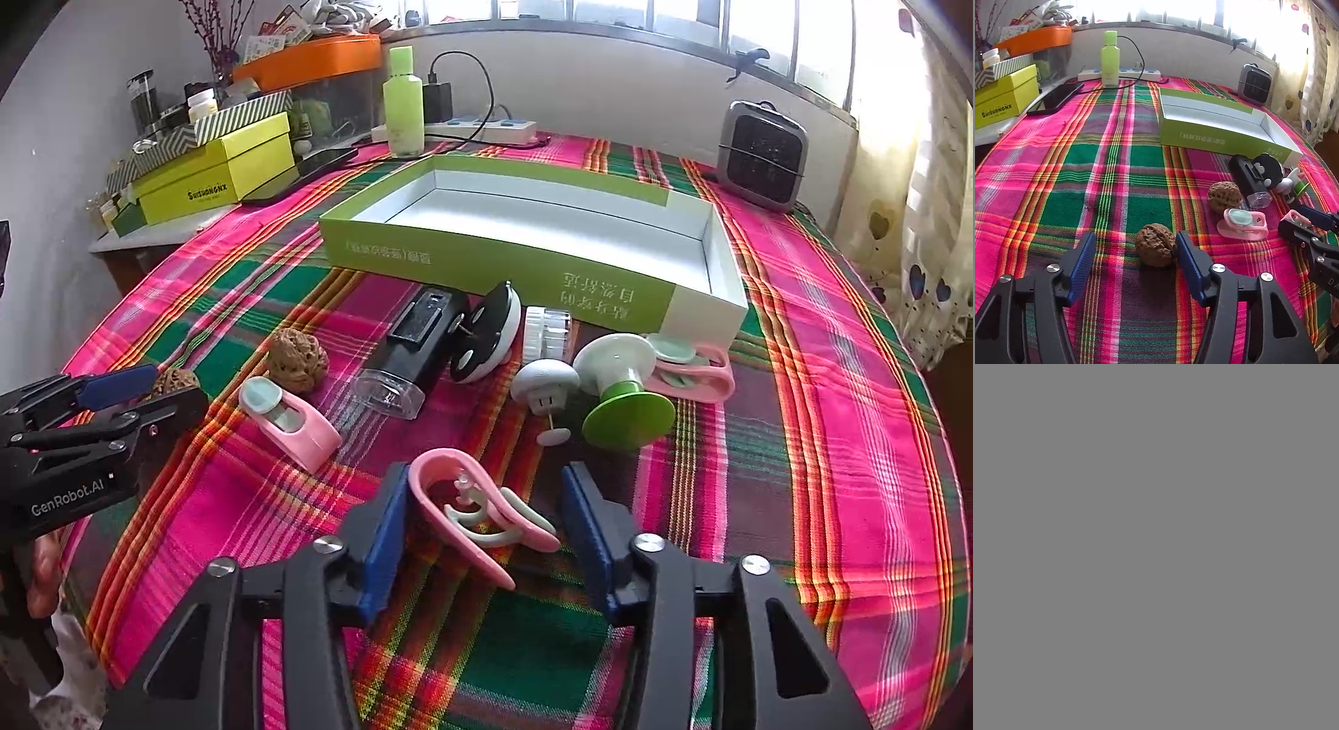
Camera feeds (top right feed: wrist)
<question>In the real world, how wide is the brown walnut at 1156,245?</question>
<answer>Around 2.8 cm.</answer>
